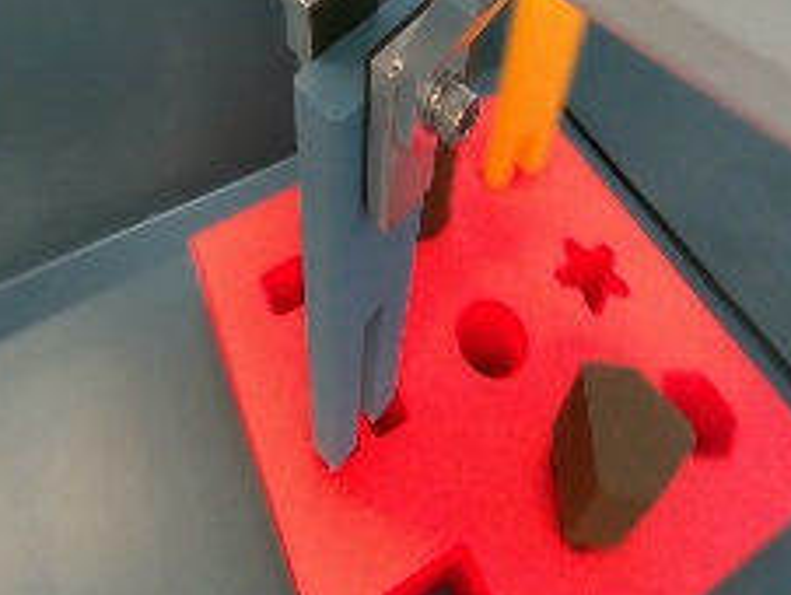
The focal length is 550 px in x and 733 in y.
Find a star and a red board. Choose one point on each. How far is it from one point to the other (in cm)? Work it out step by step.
Star: pixel (589, 271), depth ≈ 30.7 cm
Red board: pixel (453, 502), depth ≈ 23.4 cm
Offset across the image ≈ 11.8 cm
Depth offset = 30.7 - 23.4 = 7.3 cm
Straight-line distance = √(offset across the image² + depth offset²) = √(11.8² + 7.3²) = 13.9 cm
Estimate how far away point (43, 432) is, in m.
0.305
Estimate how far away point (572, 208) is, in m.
0.313
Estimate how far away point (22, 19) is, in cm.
29.8
